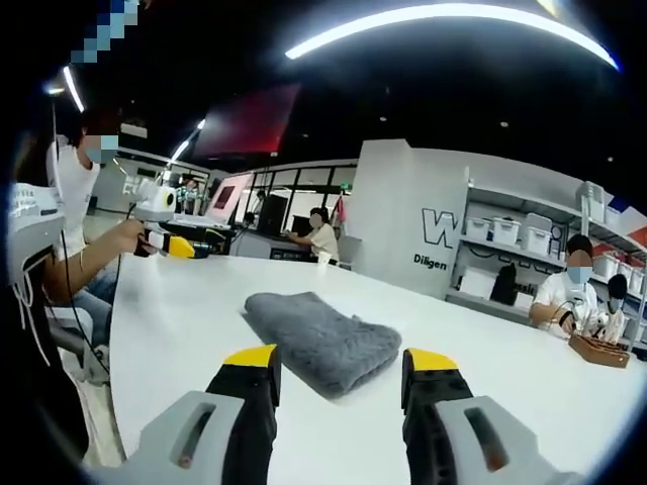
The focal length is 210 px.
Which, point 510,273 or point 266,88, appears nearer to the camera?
point 266,88

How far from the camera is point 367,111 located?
2370 mm

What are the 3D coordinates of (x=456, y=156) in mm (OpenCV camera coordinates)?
(1717, -1365, 2440)

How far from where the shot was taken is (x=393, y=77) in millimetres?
1596

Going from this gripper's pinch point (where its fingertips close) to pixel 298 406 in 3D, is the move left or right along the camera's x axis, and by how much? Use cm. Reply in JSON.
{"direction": "left", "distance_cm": 5.0}

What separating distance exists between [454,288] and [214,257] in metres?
2.172

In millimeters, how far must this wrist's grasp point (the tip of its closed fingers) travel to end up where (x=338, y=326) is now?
249

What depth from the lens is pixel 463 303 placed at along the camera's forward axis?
2223 millimetres

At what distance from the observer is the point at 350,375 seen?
0.740 feet

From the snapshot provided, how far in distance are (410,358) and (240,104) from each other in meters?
1.131

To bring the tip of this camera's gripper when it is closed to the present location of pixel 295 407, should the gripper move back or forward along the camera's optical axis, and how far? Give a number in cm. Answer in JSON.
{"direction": "forward", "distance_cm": 5.4}

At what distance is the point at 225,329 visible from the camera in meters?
0.300

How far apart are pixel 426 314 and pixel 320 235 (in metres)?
2.030

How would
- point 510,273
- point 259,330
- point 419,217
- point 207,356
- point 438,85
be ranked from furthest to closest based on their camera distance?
point 419,217
point 510,273
point 438,85
point 259,330
point 207,356

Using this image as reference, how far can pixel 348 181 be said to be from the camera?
13.261 ft

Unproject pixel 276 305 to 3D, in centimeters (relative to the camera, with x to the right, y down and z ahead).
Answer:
(-10.5, 9.6, 37.0)

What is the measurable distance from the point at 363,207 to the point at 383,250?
26.92 inches

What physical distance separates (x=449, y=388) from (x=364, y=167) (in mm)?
3302

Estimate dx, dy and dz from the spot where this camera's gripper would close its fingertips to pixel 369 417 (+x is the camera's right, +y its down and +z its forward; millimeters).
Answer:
(27, 129, 56)

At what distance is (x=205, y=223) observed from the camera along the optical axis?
716 mm

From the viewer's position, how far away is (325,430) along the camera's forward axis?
0.510 ft

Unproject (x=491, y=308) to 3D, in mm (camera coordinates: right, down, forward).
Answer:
(1899, 677, 2010)

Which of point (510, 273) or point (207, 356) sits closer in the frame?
point (207, 356)

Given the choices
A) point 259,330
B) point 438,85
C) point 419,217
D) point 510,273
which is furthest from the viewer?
point 419,217

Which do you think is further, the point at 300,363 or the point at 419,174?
the point at 419,174

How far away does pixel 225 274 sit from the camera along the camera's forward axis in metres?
0.597

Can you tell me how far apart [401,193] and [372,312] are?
99.94 inches
